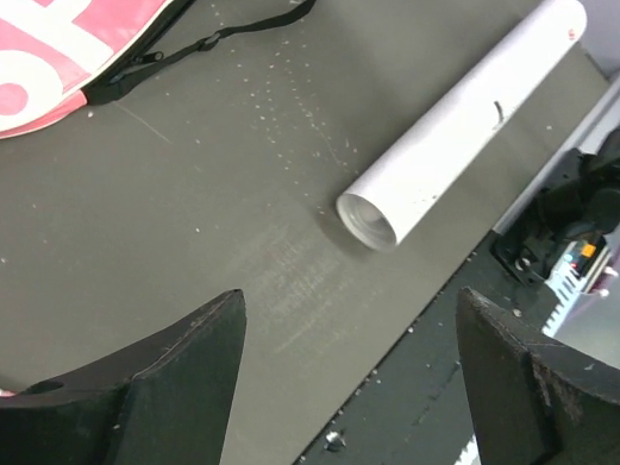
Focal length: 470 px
between the white tube at x=388, y=200 and the black strap at x=120, y=86, the one closer to the fingertips is the white tube.
The white tube at x=388, y=200 is placed, relative to the bag at x=60, y=30, to the right in this shot.
